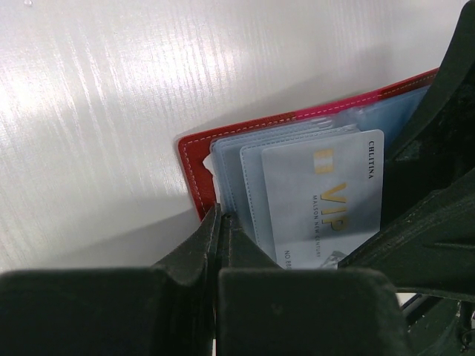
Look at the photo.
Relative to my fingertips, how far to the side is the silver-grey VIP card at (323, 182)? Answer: right: 1.8in
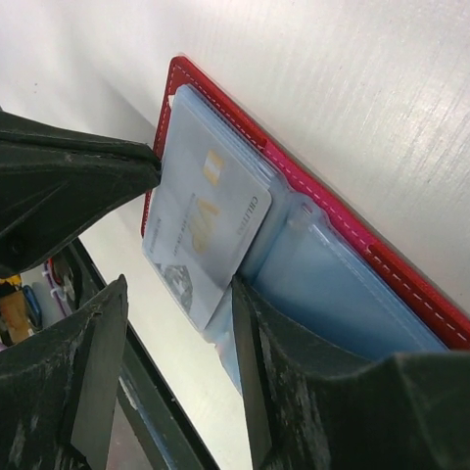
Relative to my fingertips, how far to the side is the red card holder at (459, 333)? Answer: right: 2.6in
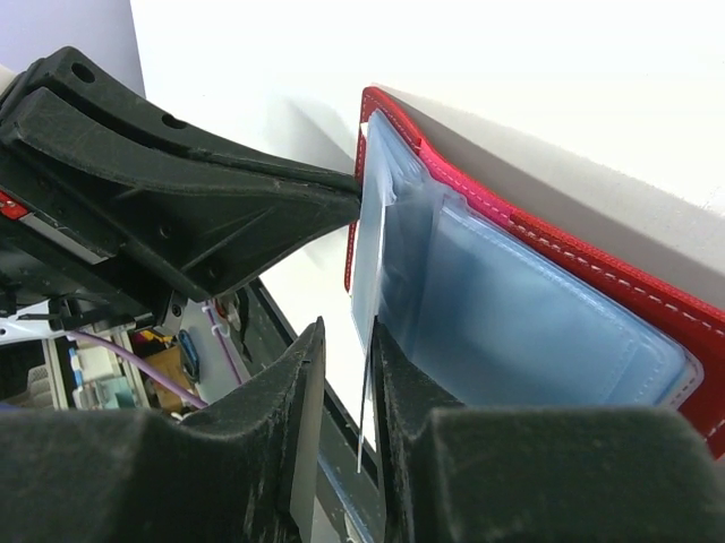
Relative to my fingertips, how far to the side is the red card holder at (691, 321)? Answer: right: 3.1in
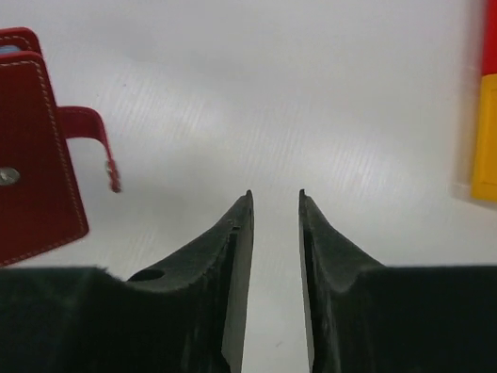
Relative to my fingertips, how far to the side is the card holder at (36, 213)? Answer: left: 4.5in
